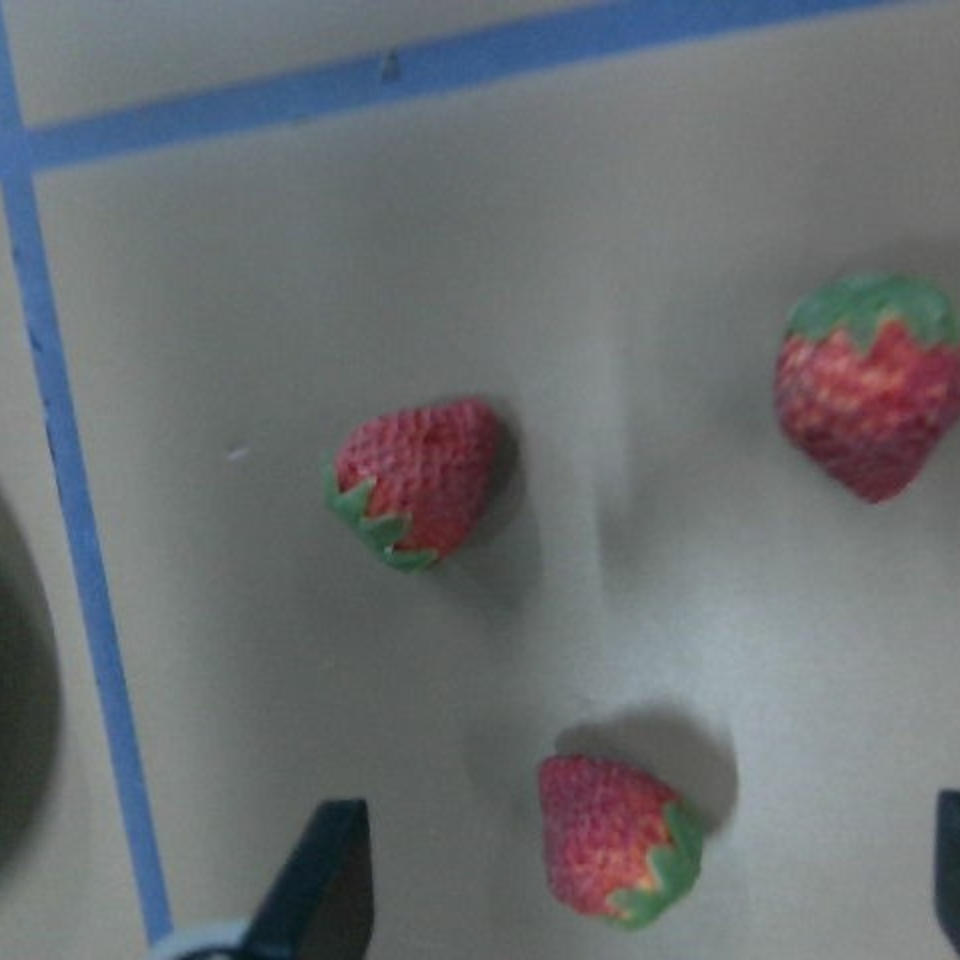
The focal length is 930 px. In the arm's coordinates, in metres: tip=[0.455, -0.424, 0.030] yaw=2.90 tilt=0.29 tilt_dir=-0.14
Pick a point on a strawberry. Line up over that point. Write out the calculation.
Strawberry: at (875, 365)
Going straight down, the gripper lands at: (686, 733)
Gap right in the image ≈ 0.036 m
Gap up in the image ≈ 0.077 m
Image right, in the arm's axes = (cos(yaw), sin(yaw)) = (cos(2.90), sin(2.90)) = (-0.971, 0.239)
Image up, in the arm's axes = (-sin(yaw), cos(yaw)) = (-0.239, -0.971)
Move = gap right × image right + gap up × image up = 0.036 × (-0.971, 0.239) + 0.077 × (-0.239, -0.971) = (-0.053, -0.066) m
New position = tip + move = (0.455, -0.424) + (-0.053, -0.066) = (0.402, -0.490) m
Distance to move = √((-0.053)² + (-0.066)²) = 0.085 m
Lined up already (within 0.02 m)? 0.085 ≥ 0.02, so no
